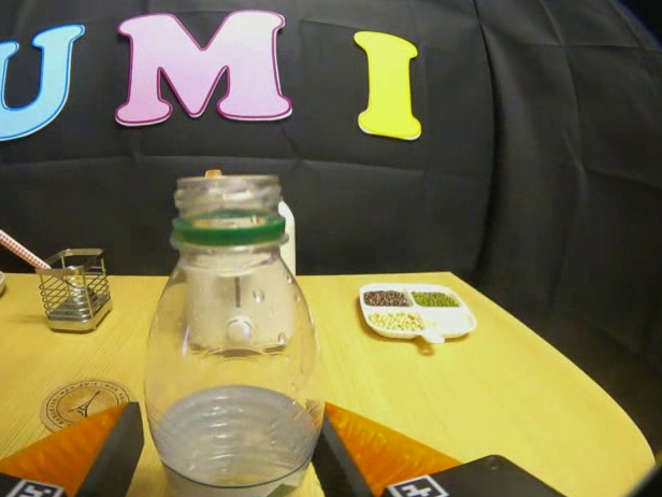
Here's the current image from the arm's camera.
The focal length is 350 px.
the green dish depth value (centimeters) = not found
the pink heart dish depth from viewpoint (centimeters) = not in the image
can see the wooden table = yes
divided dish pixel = 417,310
